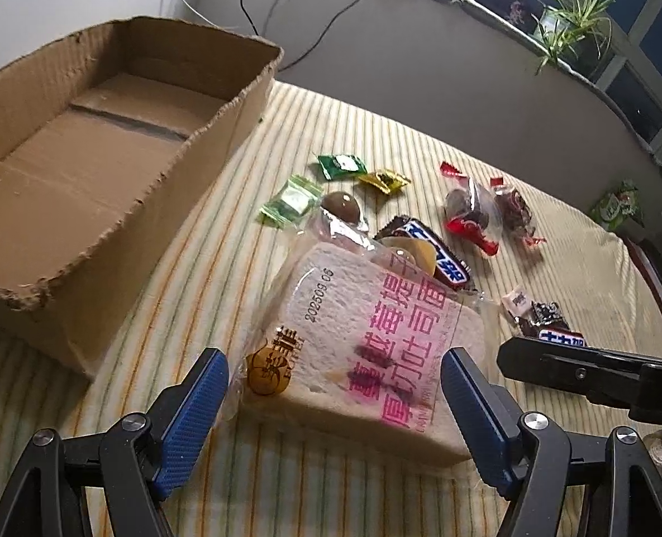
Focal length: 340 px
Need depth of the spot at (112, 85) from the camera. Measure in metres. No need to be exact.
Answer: 0.22 m
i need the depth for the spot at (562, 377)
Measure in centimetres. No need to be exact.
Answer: 11 cm
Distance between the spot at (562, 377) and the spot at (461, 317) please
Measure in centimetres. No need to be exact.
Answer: 6 cm
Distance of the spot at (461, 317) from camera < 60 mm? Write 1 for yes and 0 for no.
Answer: 0
